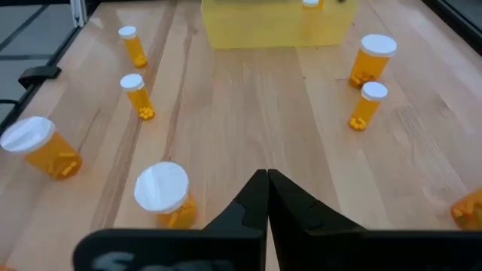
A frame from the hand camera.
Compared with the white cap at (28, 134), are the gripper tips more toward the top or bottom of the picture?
bottom
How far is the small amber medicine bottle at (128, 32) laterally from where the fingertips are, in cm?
18.2 centimeters left
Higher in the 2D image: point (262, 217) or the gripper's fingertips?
the gripper's fingertips
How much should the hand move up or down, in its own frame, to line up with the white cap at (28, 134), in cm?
2.7 centimeters down
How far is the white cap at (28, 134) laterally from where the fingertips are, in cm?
22.3 centimeters left
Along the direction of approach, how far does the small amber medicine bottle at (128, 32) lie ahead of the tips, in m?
0.296 meters
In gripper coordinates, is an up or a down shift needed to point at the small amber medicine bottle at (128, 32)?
up
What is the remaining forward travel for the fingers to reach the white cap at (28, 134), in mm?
129 millimeters
